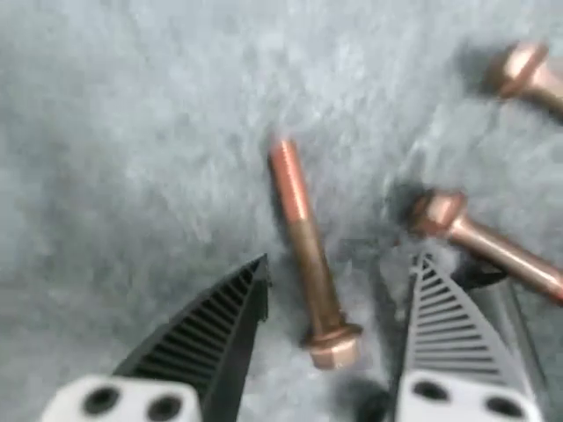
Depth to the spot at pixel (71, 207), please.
approximately 13.8 cm
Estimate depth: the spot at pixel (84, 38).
approximately 14.3 cm
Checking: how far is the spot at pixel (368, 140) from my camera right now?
approximately 13.4 cm
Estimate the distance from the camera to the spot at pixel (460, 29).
approximately 13.5 cm
